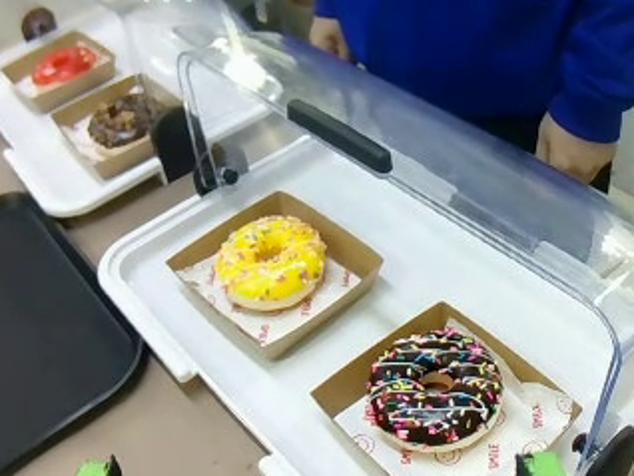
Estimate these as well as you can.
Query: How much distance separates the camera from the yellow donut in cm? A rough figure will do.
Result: 58
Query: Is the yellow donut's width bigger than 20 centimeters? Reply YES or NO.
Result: NO
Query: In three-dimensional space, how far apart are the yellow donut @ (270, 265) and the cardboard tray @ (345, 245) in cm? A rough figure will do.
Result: 7
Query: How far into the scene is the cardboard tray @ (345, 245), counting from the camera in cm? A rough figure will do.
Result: 60
